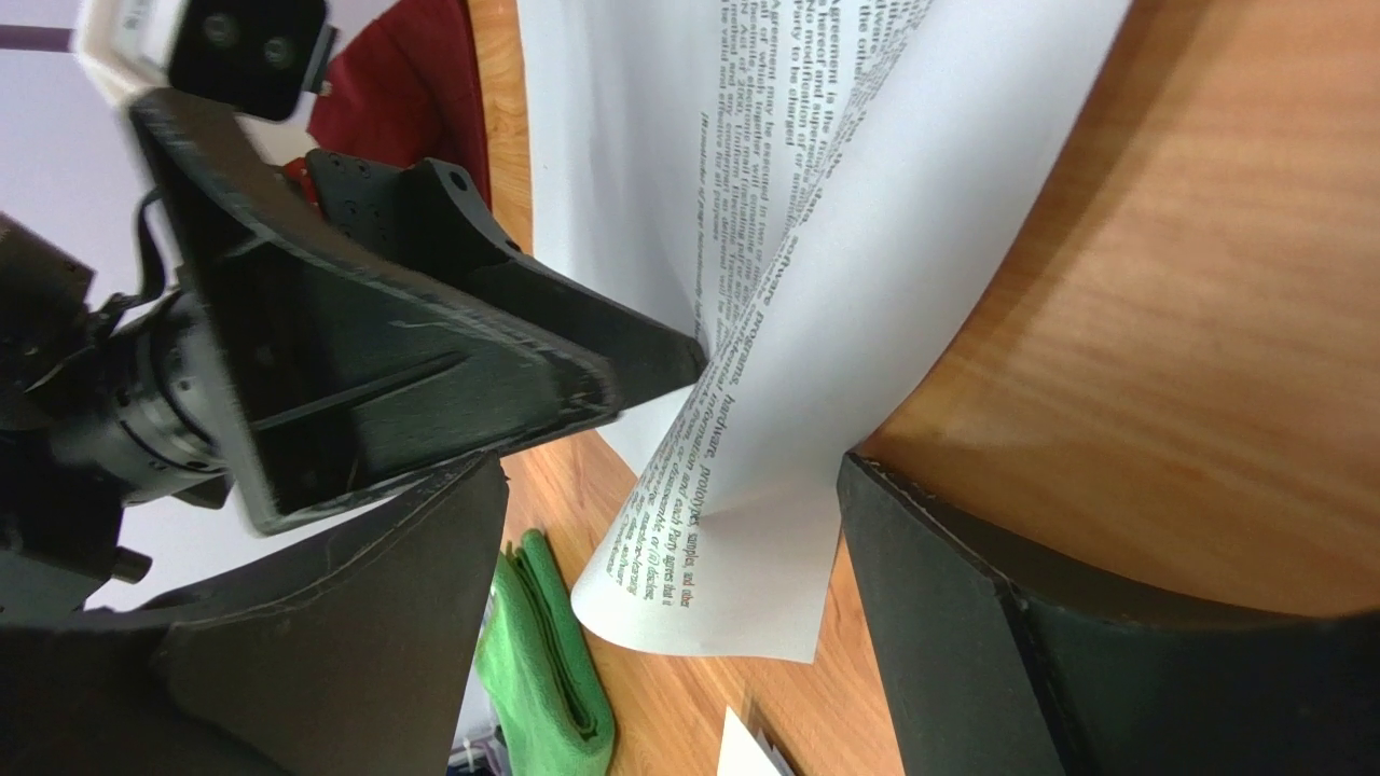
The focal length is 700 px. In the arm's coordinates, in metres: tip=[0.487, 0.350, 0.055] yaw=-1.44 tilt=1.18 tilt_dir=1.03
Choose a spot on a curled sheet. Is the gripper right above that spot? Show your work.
Curled sheet: at (798, 149)
Where the gripper would land: (738, 453)
Gap right in the image ~ -0.004 m
Gap up in the image ~ 0.066 m
Image right, in the arm's axes = (cos(yaw), sin(yaw)) = (cos(-1.44), sin(-1.44)) = (0.130, -0.991)
Image up, in the arm's axes = (-sin(yaw), cos(yaw)) = (0.991, 0.130)
Move = gap right * image right + gap up * image up = -0.004 * (0.130, -0.991) + 0.066 * (0.991, 0.130) = (0.065, 0.013) m
Target = tip + move = (0.487, 0.350) + (0.065, 0.013) = (0.552, 0.363) m
Length of the move = sqrt(0.065**2 + 0.013**2) = 0.066 m
Lined up (within 0.02 m)? 0.066 >= 0.02, so no
